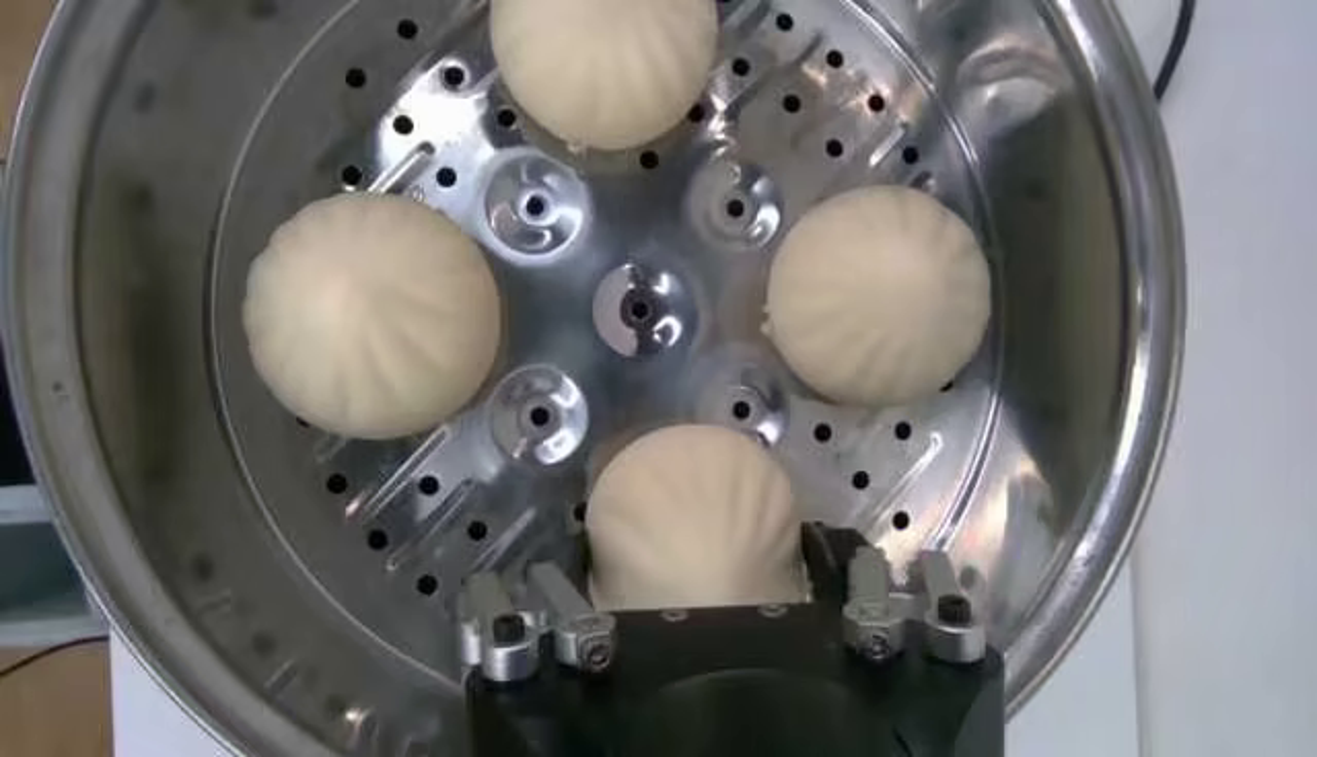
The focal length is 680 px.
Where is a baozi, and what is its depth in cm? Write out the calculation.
Position in the image: (690, 505)
Edges: (585, 522), (796, 510)
Size in the image = √((796 − 585)² + (522 − 510)²) = 211 px
True size ≈ 7.2 cm
Depth = focal length × true size ÷ size in the image = 680 × 7.2 ÷ 211 = 23.2 cm
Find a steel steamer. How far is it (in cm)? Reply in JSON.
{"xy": [83, 412], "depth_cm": 16.1}
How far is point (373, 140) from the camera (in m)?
0.23
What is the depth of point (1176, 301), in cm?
17.7
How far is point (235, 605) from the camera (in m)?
0.18
